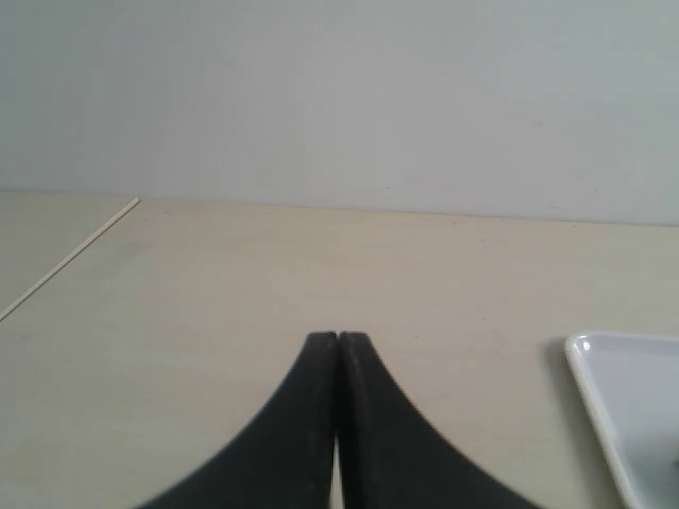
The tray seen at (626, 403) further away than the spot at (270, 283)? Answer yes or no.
No.

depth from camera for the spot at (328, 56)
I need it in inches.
23.1

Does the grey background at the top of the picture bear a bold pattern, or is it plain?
The grey background is plain, with no bold pattern.

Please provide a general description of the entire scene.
The photo shows a mostly empty, light tan surface in front of a plain, pale grey background. A pale, shallow tray is partly visible at the lower right, and a thin, pale strip runs diagonally at the left. Two dark, tapering gripper fingers extend into view from the bottom.

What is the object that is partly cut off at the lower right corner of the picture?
It is a pale grey or white tray with a raised rim.

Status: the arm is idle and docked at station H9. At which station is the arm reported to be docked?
Station H9

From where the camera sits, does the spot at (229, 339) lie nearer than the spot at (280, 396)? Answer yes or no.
No.

